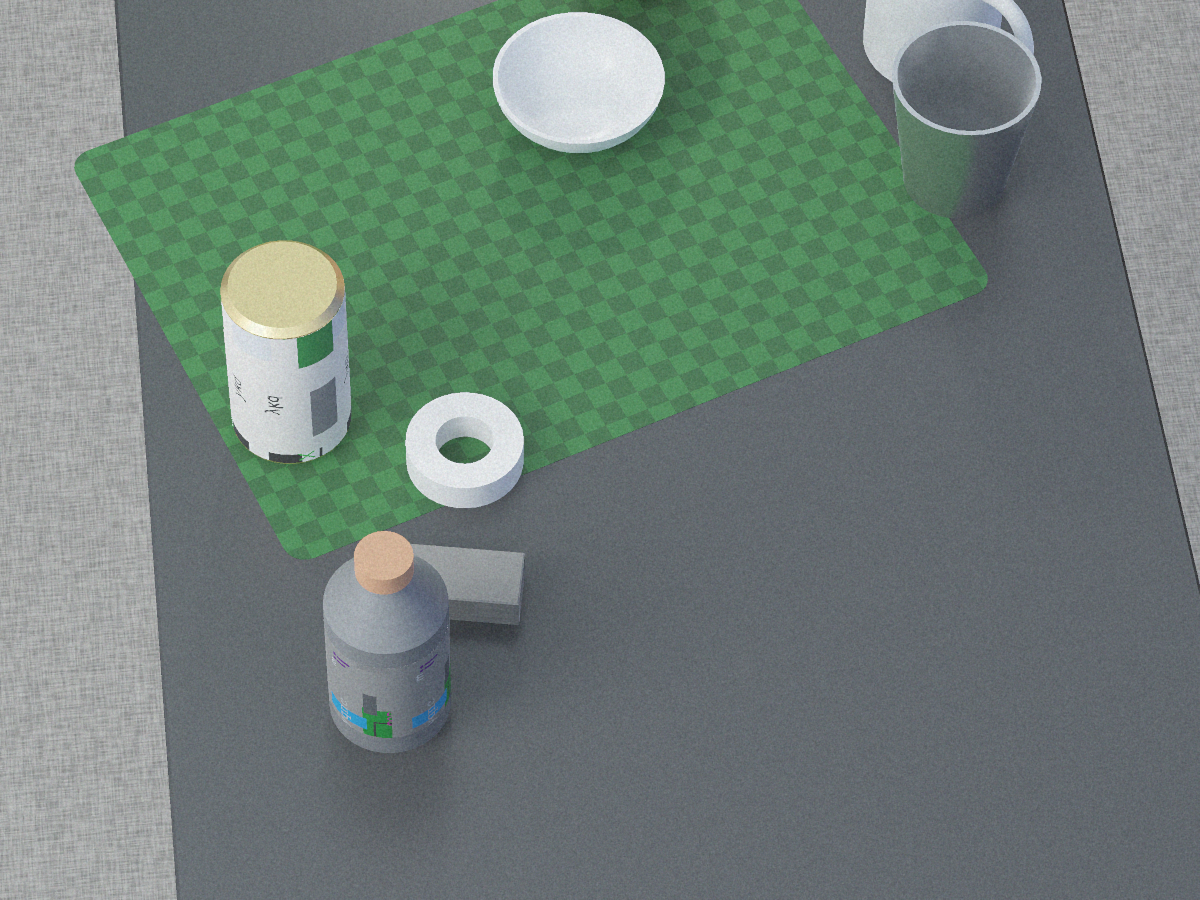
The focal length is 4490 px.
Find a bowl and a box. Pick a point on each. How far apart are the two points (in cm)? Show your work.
Bowl: at (578, 81), depth ≈ 262.2 cm
Box: at (479, 582), depth ≈ 239.6 cm
Gap in the image plane ≈ 29.1 cm
Depth gap = 262.2 - 239.6 = 22.6 cm
Straight-line distance = √(gap in the image plane² + depth gap²) = √(29.1² + 22.6²) = 36.8 cm
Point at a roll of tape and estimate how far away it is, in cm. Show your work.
Location: (469, 477)
Opposite edges: (406, 450), (523, 450)
Apparent span = 523 - 406 = 117 px
Actual span ≈ 6.4 cm
Depth = focal length · actual span / apparent span = 4490 · 6.4 / 117 = 245.6 cm
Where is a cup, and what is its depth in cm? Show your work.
Location: (962, 114)
Opposite edges: (966, 21), (966, 217)
Apparent span = 217 - 21 = 196 px
Actual span ≈ 11.2 cm
Depth = focal length · actual span / apparent span = 4490 · 11.2 / 196 = 256.6 cm
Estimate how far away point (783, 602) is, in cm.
241.7
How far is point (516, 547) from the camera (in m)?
2.435
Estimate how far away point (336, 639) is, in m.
2.291
